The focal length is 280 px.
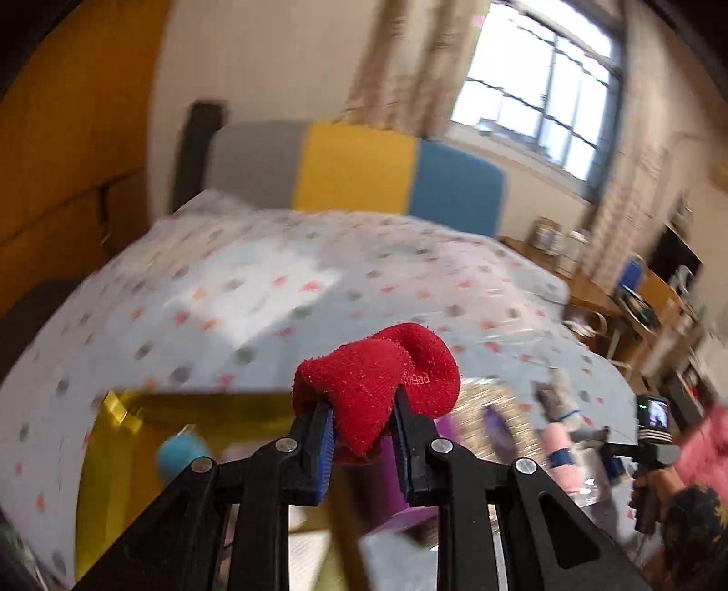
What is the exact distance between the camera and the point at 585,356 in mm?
569

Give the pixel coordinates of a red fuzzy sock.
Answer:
[378, 382]

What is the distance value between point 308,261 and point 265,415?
0.383 meters

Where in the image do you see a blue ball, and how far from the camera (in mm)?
[182, 455], 186 mm

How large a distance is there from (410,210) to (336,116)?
53.5 centimetres

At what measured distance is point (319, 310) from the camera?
19.99 inches

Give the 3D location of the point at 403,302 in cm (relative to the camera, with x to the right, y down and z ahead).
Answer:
(9.0, -3.3, 59.8)

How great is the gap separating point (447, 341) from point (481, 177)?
2.434 feet

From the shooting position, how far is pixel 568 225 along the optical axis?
121.0 centimetres

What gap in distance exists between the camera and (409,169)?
86.0cm

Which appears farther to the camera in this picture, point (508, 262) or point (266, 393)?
point (508, 262)

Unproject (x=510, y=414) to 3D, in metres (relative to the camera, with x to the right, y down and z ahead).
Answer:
(0.160, 0.105, 0.258)

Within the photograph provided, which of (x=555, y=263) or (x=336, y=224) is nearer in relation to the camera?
(x=336, y=224)

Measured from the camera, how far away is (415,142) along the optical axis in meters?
0.843

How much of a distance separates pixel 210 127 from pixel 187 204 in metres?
0.341

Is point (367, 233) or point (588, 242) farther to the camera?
point (588, 242)

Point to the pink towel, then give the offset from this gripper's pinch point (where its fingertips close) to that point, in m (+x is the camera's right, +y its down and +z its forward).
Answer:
(562, 459), offset (0.292, 0.171, 0.157)

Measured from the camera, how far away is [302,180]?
2.822ft

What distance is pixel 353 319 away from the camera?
51.0cm

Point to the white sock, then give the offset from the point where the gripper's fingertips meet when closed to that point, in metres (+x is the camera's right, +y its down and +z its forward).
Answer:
(560,400), offset (0.346, 0.110, 0.250)

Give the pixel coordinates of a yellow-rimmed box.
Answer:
[118, 409]

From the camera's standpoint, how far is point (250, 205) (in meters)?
0.881
